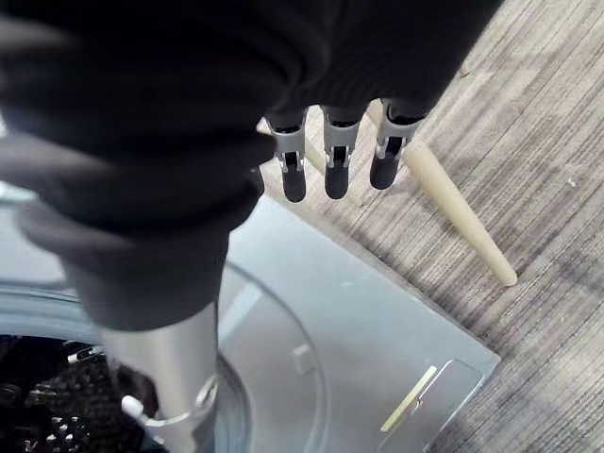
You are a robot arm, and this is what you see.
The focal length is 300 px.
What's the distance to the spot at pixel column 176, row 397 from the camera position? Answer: The spot at pixel column 176, row 397 lies at roughly 8 centimetres from the camera.
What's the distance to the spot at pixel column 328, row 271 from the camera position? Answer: The spot at pixel column 328, row 271 lies at roughly 21 centimetres from the camera.
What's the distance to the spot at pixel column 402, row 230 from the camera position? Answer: The spot at pixel column 402, row 230 lies at roughly 62 centimetres from the camera.
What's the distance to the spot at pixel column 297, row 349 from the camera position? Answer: The spot at pixel column 297, row 349 lies at roughly 23 centimetres from the camera.
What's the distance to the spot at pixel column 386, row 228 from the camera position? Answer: The spot at pixel column 386, row 228 lies at roughly 66 centimetres from the camera.
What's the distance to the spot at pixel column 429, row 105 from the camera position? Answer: The spot at pixel column 429, row 105 lies at roughly 10 centimetres from the camera.
